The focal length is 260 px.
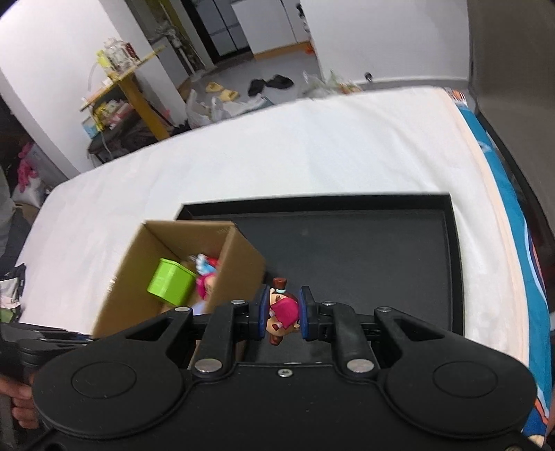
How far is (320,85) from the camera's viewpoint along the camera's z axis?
4.331 ft

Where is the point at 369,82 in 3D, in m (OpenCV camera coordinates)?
(0.494, -0.869, 1.288)

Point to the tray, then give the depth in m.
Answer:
(364,256), 0.304 m

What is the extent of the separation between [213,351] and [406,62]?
64.58 inches

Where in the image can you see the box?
(239, 267)

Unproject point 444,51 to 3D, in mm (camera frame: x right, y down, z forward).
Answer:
(911, -1021, 1008)

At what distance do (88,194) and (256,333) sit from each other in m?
0.987

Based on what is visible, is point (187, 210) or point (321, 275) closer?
point (321, 275)

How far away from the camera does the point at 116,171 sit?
2.447 ft

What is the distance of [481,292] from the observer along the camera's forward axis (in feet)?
0.712

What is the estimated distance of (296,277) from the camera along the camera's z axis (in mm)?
318

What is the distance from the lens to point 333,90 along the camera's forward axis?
50.41 inches

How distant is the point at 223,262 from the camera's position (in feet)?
0.785

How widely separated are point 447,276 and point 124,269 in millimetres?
395

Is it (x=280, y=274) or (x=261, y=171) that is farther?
(x=261, y=171)

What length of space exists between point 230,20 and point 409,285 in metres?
3.341

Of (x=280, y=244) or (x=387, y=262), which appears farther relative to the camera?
(x=280, y=244)

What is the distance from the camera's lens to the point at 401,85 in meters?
1.236

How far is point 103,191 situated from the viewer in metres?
0.701
